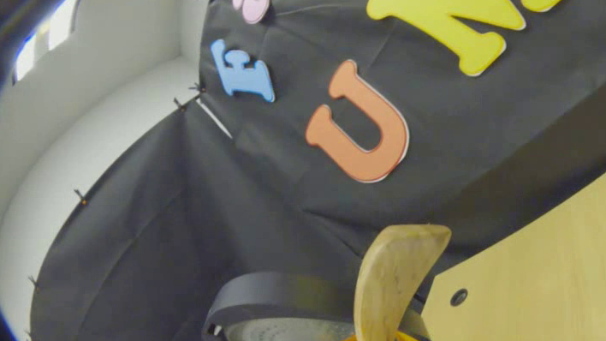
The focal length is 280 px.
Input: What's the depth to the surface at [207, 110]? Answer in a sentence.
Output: That's 1285 millimeters.
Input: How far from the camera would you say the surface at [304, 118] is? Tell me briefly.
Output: Roughly 883 millimeters.
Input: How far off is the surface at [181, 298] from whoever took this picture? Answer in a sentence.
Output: The surface at [181, 298] sits about 1016 millimeters away.
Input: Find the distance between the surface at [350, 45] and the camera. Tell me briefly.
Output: 631 millimeters.
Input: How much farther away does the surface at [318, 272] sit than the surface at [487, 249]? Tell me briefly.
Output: by 380 millimeters
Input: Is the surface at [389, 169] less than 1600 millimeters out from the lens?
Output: yes
